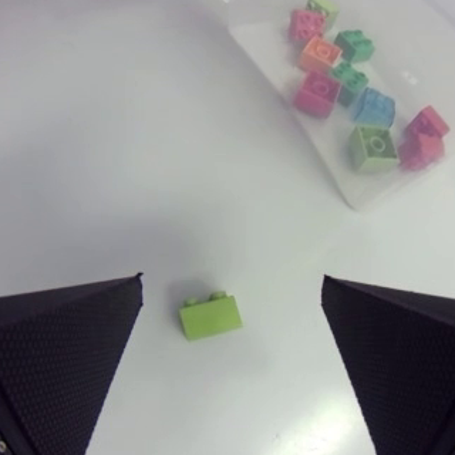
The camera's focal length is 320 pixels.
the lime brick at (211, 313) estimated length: 3.2 cm.
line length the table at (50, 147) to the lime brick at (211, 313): 18.3 cm.
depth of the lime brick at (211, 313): 16.8 cm.
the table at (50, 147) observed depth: 23.0 cm.
